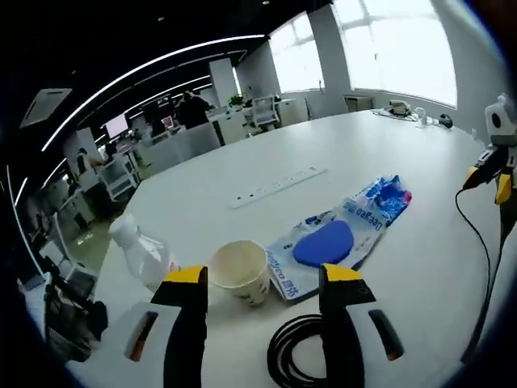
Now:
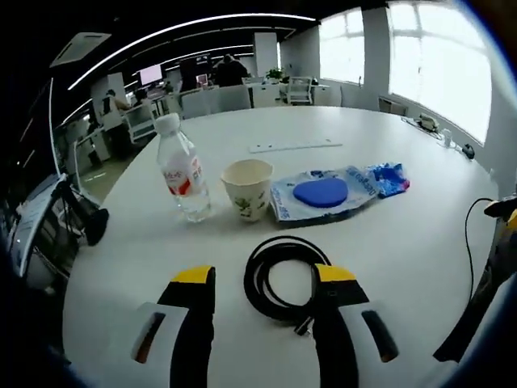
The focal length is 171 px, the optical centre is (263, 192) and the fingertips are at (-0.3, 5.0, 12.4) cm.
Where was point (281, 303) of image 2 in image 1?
[309, 379]
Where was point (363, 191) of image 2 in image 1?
[369, 227]
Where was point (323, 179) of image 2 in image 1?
[322, 226]
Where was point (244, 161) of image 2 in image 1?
[231, 244]
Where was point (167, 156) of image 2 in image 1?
[137, 268]
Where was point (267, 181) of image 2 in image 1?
[264, 269]
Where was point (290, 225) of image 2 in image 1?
[300, 300]
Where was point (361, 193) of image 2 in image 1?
[367, 231]
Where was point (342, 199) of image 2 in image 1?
[349, 247]
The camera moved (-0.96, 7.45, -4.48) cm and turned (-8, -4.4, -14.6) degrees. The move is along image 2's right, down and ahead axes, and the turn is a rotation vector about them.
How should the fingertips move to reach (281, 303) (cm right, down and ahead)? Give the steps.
In image 1: (309, 379)
Lens distortion: too large to triangulate
Estimated depth: about 16.1 cm
Right of the camera: about 2.0 cm
Down from the camera: about 12.5 cm
From the fingertips = (right, down, depth) - fingertips = (2.0, 12.5, 16.1) - (-0.3, 5.0, 12.4) = (2.3, 7.5, 3.7) cm
Would the fingertips close on that exact spot? no
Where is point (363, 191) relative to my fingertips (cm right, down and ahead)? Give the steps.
In image 1: (369, 227)
Lens distortion: too large to triangulate
Estimated depth: about 28.9 cm
Right of the camera: about 19.3 cm
Down from the camera: about 0.0 cm
From the fingertips = (right, down, depth) - fingertips = (19.3, 0.0, 28.9) - (-0.3, 5.0, 12.4) = (19.6, -5.0, 16.5) cm
Would the fingertips close on that exact spot? no
